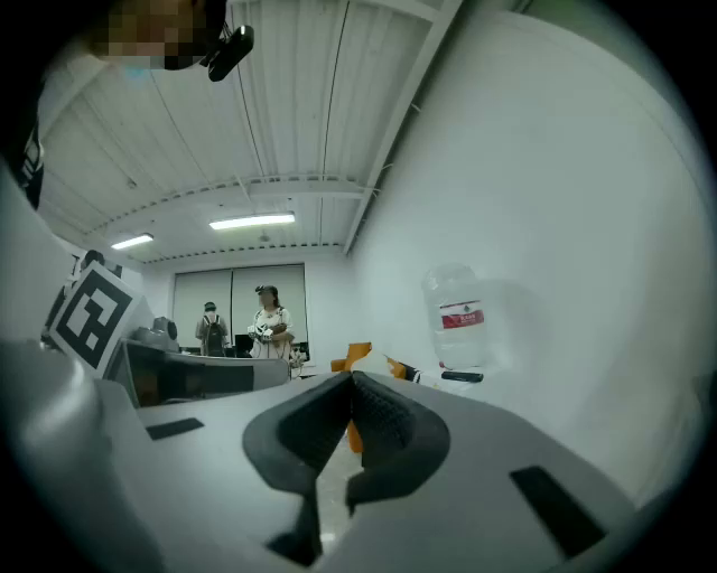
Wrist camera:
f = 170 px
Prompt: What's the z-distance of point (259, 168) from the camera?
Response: 1.495m

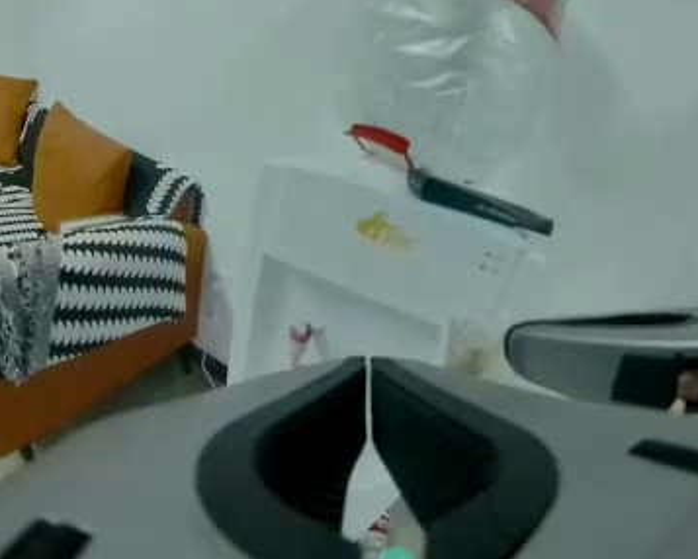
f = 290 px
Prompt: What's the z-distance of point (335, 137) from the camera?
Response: 0.556m

